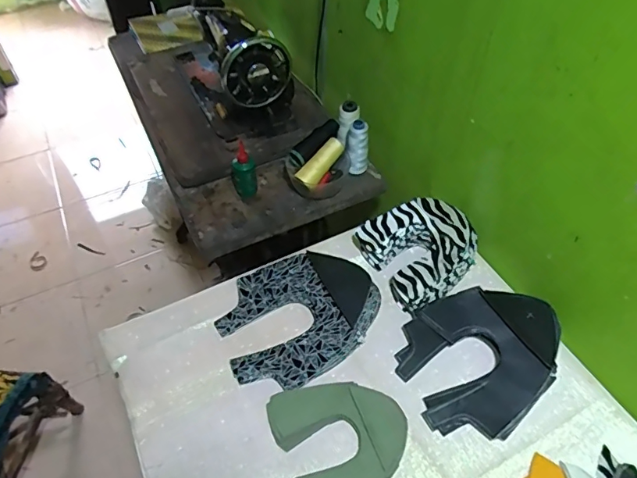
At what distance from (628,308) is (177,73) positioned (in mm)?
1029

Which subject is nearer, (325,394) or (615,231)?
(615,231)

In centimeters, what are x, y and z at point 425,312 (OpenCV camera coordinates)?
(16.0, 10.9, 72.8)

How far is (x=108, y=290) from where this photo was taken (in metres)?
1.64

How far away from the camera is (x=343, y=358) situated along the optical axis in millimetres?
696

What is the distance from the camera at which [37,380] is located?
3.655 feet

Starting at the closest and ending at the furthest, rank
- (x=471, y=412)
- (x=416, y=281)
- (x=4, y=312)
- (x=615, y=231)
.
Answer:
(x=615, y=231), (x=471, y=412), (x=416, y=281), (x=4, y=312)

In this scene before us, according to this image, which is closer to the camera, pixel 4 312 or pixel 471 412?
pixel 471 412

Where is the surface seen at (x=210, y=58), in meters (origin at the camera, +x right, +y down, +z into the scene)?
(-0.264, -0.439, 1.151)

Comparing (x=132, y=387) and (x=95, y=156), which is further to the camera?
(x=95, y=156)

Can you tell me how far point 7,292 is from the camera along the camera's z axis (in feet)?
5.38

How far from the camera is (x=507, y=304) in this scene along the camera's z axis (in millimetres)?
707

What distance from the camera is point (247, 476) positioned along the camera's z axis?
605 mm

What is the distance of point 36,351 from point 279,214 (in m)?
1.07

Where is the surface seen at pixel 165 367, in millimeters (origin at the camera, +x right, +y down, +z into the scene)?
(-225, 188, 701)

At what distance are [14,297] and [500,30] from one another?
1.71 m

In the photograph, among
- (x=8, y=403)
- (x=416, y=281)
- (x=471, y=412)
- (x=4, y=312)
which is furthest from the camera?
(x=4, y=312)

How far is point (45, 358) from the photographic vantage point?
1.47 metres

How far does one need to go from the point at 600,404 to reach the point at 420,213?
365 mm

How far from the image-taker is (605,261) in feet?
1.97

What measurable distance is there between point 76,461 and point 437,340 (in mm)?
1131

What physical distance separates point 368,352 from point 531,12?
49.0 centimetres

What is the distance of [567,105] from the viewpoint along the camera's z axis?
1.863 feet
